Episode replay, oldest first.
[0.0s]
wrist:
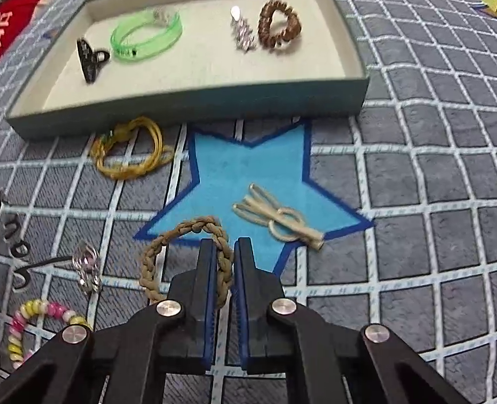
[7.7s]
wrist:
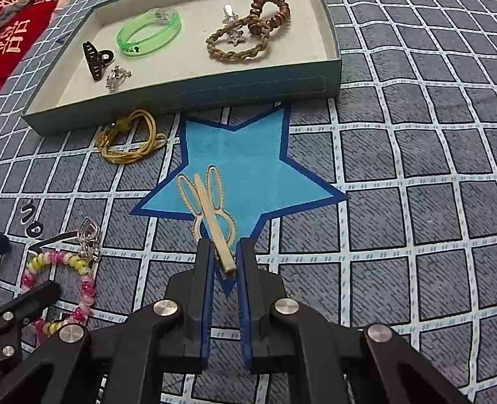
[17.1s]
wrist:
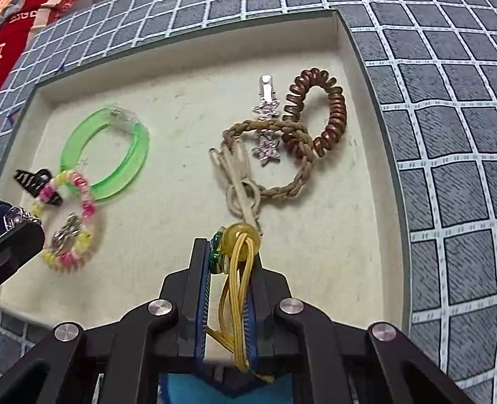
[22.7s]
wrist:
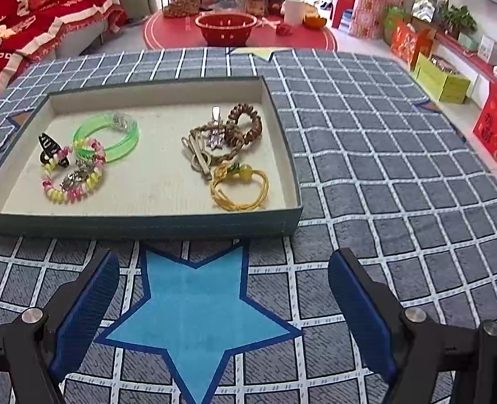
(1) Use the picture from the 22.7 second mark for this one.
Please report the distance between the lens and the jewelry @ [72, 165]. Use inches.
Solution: Its depth is about 11.0 inches.
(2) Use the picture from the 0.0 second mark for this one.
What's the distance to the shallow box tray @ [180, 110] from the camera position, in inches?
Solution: That's 7.6 inches.
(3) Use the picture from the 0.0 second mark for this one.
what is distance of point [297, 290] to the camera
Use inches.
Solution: Roughly 6.1 inches.
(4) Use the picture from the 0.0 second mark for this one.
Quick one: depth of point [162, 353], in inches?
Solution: It's about 2.6 inches away.
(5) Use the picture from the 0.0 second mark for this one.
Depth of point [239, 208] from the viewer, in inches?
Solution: It's about 7.0 inches away.
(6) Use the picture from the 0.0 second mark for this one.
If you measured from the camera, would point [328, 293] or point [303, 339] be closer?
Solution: Point [303, 339], I think.
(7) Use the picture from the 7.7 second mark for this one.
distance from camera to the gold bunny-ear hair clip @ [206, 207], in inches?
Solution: Maybe 5.4 inches.
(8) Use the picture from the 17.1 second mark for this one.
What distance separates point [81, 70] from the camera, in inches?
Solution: Looks like 8.8 inches.
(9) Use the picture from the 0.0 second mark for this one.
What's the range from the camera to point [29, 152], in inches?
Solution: That's 8.5 inches.
